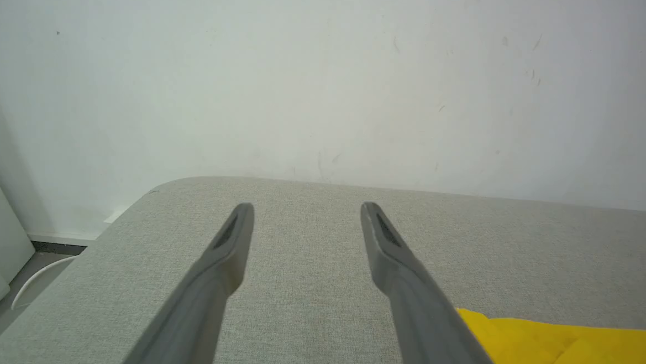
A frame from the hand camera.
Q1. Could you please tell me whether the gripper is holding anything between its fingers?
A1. No, nothing is held.

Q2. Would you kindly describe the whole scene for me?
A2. Two dark grey gripper fingers reach over a grey, fabric-like surface with a rounded far corner. A bright yellow item that looks like cloth lies at the lower right, and a plain white wall with a few marks stands behind. At the left edge, part of a pale object and a light-coloured cable can be seen near the floor.

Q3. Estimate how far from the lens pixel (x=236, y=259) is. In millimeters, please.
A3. About 82 millimeters.

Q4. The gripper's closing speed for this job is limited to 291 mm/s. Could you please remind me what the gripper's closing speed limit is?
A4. The closing speed limit is 291 mm/s.

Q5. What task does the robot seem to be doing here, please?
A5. Possibly handling a piece of cloth.

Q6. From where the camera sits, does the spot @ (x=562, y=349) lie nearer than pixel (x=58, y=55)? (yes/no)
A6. Yes.

